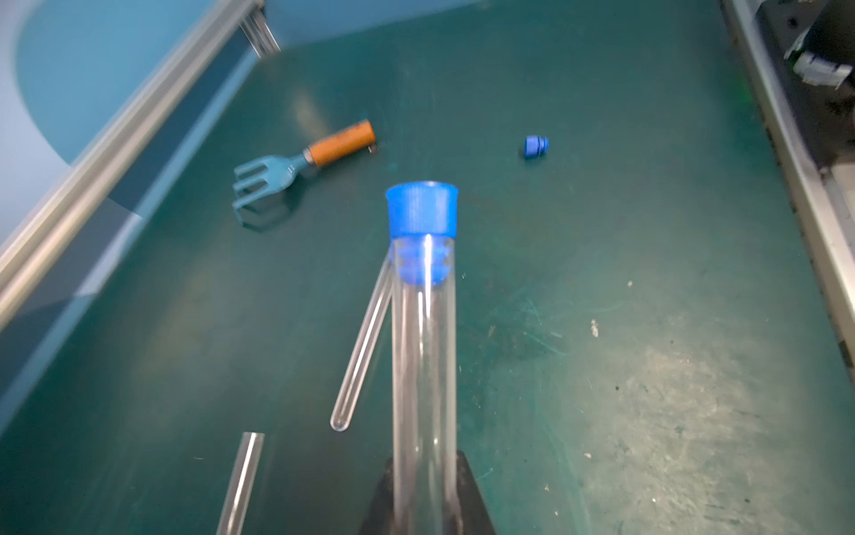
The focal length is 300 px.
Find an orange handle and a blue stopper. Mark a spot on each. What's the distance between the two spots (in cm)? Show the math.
Orange handle: pixel (354, 138), depth ≈ 35.2 cm
Blue stopper: pixel (423, 203), depth ≈ 7.0 cm
Offset in the image plane ≈ 16.8 cm
Depth offset = 35.2 - 7.0 = 28.2 cm
Total distance = √(offset in the image plane² + depth offset²) = √(16.8² + 28.2²) = 32.8 cm
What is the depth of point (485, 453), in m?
0.193
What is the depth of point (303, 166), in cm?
35.8
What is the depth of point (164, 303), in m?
0.335
